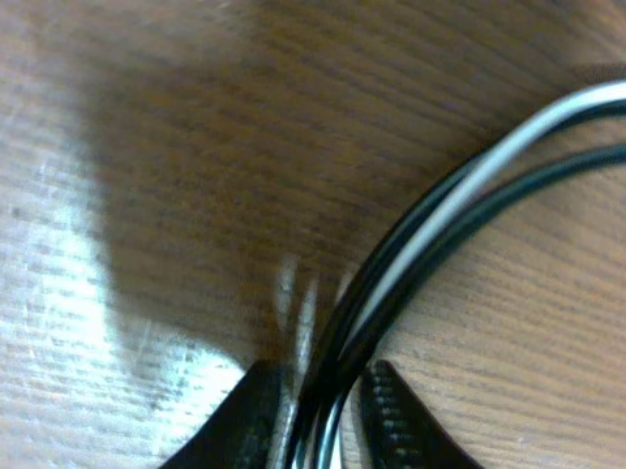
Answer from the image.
**Guess how far pixel (202,87) is from the lens. (Unit: inches) Leave out the unit.**
2.9

**Please give distance of pixel (108,177) from pixel (374,356). (Unit: inches) Leave out the unit.**
2.7

**Estimate the true distance between pixel (202,87) and pixel (446,355). (Unit: inches) Leave out the unit.**
3.2

**what is distance of pixel (309,55) to the camera
(Unit: inches) Leave out the unit.**
2.9

**What's the distance to pixel (108,177) from the camera position? (Unit: inches) Leave out the unit.**
3.1

